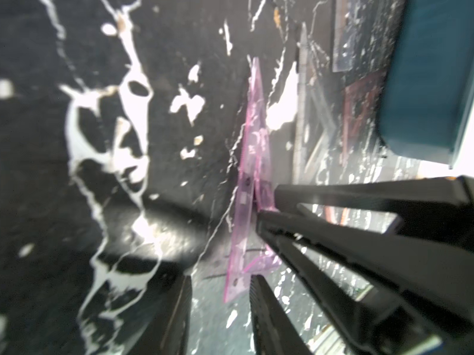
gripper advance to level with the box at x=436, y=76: 139 millimeters
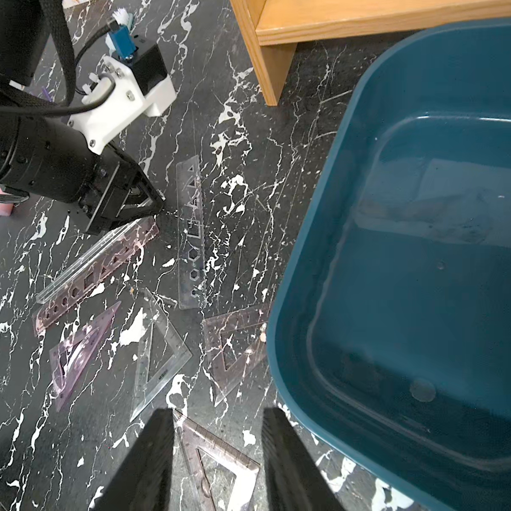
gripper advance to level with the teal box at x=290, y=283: 91 millimeters
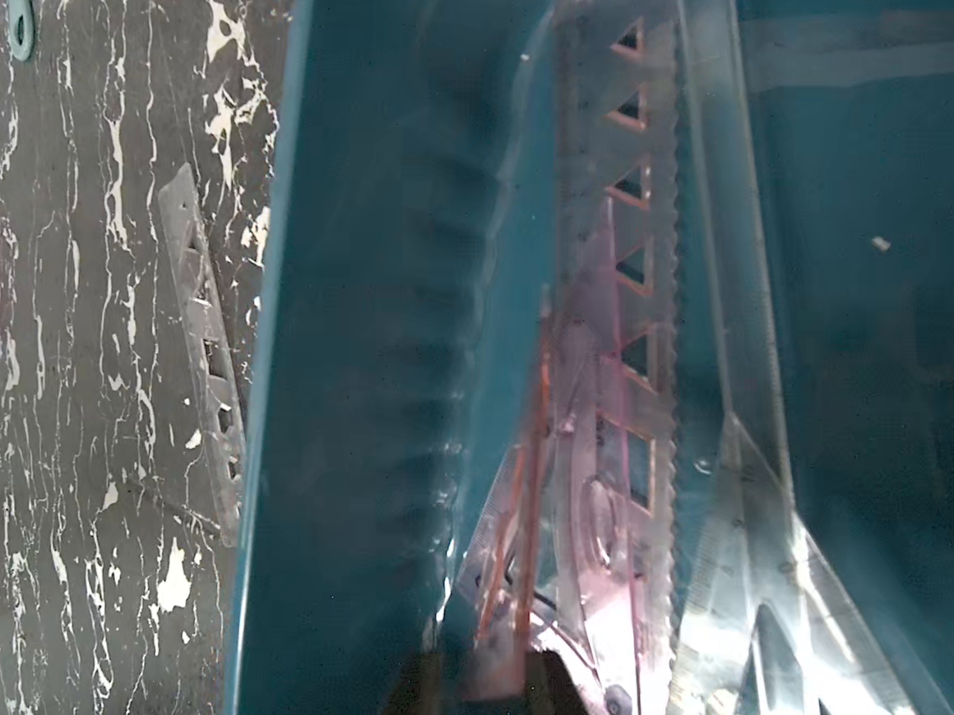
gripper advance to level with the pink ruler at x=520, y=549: 54 millimeters
